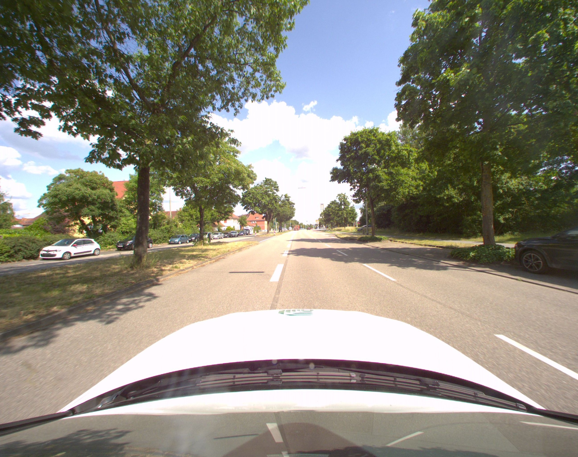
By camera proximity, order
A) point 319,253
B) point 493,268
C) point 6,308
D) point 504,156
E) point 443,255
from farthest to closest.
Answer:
point 319,253 → point 443,255 → point 504,156 → point 493,268 → point 6,308

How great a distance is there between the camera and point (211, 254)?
1247cm

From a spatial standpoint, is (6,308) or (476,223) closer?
(6,308)

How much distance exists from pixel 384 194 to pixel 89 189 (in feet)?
99.1

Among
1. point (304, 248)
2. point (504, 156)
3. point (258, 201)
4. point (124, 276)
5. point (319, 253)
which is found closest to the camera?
point (124, 276)

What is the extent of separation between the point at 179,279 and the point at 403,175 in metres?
20.1

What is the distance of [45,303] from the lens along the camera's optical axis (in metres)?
4.43

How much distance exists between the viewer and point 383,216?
46.4 meters

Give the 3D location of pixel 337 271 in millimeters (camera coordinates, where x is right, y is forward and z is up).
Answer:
(1620, 7924, -1585)

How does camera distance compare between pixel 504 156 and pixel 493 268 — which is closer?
pixel 493 268

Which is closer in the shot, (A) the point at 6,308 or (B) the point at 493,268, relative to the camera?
(A) the point at 6,308

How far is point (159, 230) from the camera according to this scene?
3190cm

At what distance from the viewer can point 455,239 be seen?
1823cm

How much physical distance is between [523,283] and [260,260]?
9.53 m

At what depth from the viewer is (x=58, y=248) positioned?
1649 centimetres

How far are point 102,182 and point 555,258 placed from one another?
34355mm

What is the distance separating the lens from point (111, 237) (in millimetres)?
23858

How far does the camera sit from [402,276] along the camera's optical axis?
275 inches

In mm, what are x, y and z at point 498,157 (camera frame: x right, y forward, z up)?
(7902, 8308, 2647)

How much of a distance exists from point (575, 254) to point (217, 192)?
772 inches

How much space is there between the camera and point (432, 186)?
2137 centimetres

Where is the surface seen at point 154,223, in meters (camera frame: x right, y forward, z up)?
(-20.63, 32.17, 0.60)

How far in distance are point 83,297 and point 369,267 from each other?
8.54 meters
